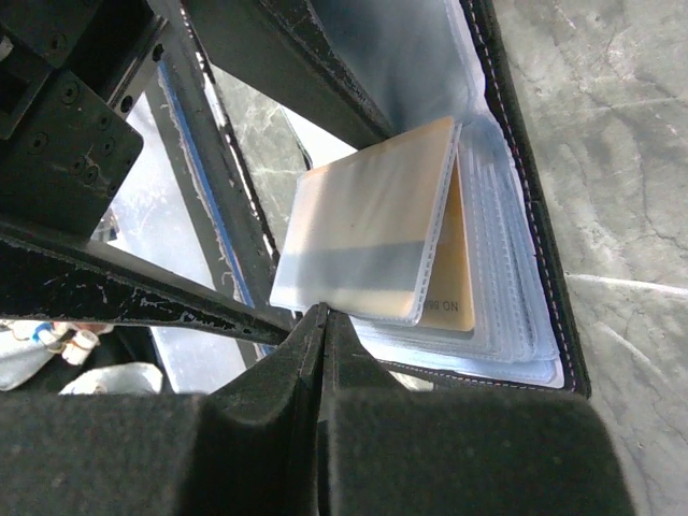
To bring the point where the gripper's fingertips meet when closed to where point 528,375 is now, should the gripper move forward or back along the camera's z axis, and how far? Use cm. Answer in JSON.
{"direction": "back", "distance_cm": 1.8}

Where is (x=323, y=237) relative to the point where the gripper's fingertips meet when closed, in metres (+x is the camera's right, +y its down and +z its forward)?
(-0.002, -0.025, 0.005)

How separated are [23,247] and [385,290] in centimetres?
8.2

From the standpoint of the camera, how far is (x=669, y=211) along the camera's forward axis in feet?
0.323

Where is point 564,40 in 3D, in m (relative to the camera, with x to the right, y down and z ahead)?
(0.051, -0.050, 0.105)

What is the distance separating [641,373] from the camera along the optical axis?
0.372 feet

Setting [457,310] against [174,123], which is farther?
[174,123]

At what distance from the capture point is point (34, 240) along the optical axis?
0.306ft

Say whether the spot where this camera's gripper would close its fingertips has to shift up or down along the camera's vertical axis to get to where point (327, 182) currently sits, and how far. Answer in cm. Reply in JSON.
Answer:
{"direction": "up", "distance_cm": 4.4}

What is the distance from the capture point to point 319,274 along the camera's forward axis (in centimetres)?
15.1

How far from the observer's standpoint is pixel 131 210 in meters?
0.576

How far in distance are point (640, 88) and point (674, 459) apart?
0.088m

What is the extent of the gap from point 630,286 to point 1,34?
6.17 inches

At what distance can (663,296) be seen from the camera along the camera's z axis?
104mm

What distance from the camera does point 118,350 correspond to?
1020mm

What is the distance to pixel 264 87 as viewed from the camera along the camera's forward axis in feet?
0.499

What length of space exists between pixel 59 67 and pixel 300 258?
0.088m

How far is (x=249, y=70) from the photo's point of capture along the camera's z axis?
14.5 cm

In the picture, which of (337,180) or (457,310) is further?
(337,180)

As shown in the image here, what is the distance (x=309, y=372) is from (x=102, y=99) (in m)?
0.108

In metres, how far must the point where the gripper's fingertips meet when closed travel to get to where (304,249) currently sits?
0.026

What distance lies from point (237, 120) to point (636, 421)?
0.755ft

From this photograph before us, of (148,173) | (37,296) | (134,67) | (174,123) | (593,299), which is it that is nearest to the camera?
(37,296)

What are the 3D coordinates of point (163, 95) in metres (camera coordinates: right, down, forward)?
(-0.131, -0.118, 0.336)

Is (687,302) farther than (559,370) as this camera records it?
No

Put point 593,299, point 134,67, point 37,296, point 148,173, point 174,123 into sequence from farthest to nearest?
point 148,173 → point 174,123 → point 134,67 → point 593,299 → point 37,296

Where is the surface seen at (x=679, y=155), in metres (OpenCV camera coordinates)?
(0.068, -0.021, 0.094)
